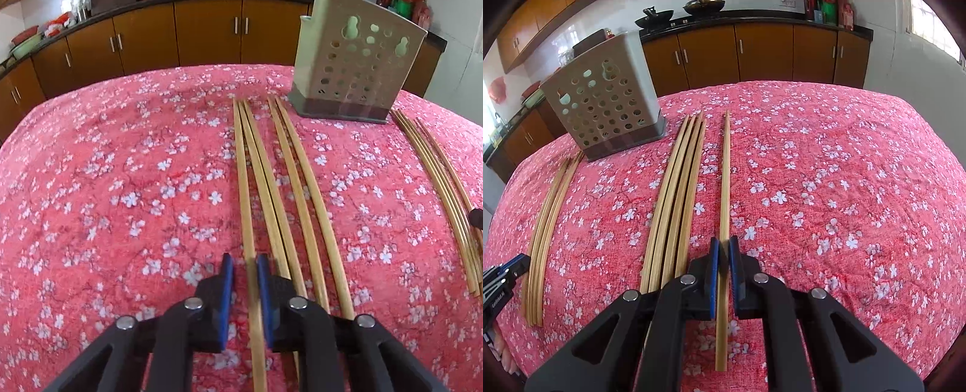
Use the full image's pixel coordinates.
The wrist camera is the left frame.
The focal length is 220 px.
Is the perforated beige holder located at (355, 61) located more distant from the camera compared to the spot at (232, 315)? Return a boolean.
true
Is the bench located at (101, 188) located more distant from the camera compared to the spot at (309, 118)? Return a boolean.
false
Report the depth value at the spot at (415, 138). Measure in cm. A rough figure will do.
21 centimeters
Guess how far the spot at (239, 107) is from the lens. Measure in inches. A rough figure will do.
9 inches
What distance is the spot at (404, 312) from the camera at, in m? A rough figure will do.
0.10 meters
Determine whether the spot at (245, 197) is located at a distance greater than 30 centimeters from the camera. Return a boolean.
false
